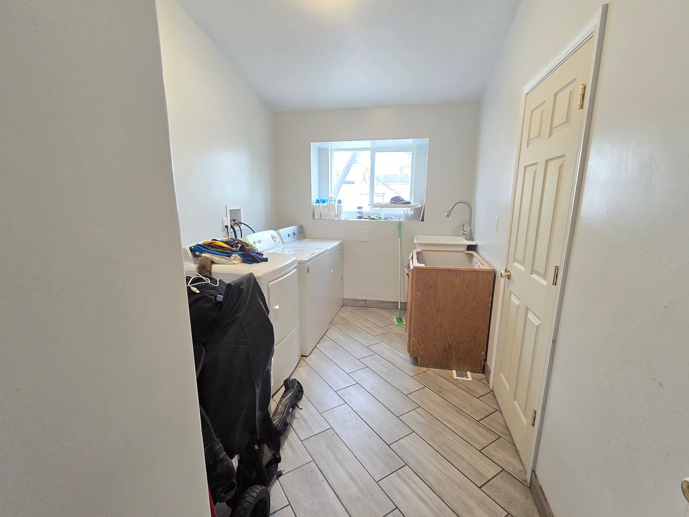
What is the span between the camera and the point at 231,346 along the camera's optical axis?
38.0 inches

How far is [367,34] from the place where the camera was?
2162 mm

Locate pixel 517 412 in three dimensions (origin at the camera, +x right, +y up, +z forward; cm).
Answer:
(91, -82, 155)

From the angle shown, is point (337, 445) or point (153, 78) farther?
point (337, 445)

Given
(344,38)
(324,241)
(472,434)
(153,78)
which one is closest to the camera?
(153,78)

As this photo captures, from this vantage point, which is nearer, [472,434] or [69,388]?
[69,388]

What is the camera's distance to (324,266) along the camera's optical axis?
115 inches

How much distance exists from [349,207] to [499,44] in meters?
2.27

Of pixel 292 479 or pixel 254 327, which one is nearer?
pixel 254 327

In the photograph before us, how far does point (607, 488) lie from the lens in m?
0.83

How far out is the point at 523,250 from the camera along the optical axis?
159 centimetres

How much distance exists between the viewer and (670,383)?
0.66 meters

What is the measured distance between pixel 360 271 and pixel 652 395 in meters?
3.12

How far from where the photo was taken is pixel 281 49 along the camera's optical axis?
235 cm

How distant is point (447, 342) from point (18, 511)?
2.32m

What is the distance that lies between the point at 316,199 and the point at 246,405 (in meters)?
3.12

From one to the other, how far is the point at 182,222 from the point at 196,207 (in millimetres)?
205

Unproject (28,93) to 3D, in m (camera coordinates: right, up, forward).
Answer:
(-0.39, 0.20, 0.38)

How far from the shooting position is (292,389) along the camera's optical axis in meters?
1.89

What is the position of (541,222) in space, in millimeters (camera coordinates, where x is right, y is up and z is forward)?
(913, 163, 1398)

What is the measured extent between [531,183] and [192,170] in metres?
2.12

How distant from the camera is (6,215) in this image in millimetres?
354

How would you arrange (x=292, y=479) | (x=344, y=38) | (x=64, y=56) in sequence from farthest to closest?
1. (x=344, y=38)
2. (x=292, y=479)
3. (x=64, y=56)
